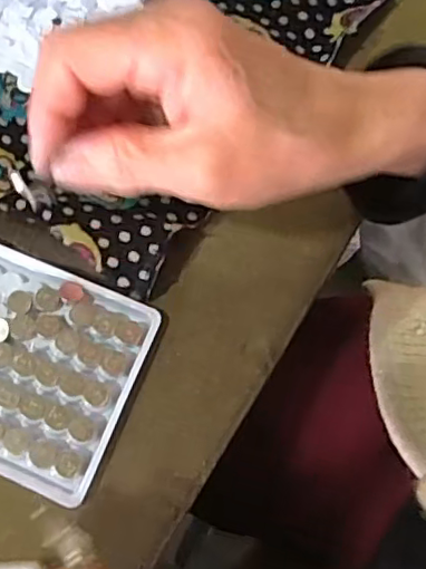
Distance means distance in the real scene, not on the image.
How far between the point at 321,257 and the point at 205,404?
0.091 meters

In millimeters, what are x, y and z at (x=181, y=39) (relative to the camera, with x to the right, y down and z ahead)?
(-12, -77, 215)

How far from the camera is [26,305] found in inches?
11.20

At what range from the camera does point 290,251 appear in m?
0.323

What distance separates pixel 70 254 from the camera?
0.969 feet

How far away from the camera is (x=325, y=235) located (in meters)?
0.327

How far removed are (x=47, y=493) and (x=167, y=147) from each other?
0.485ft

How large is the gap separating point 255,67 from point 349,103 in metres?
0.037

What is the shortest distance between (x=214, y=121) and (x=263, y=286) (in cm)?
10.9

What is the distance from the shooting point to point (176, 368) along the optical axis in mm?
295

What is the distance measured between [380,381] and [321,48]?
7.00 inches

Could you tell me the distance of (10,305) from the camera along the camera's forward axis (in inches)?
11.23

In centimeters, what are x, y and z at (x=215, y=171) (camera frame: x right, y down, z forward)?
(-0.1, -3.8, 22.9)

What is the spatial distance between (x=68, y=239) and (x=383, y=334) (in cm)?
20.6

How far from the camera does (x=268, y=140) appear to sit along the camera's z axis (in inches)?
9.07

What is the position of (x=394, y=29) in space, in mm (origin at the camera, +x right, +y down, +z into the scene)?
(91, -132, 376)

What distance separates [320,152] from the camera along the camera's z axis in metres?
0.240

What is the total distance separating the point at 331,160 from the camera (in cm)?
24.5
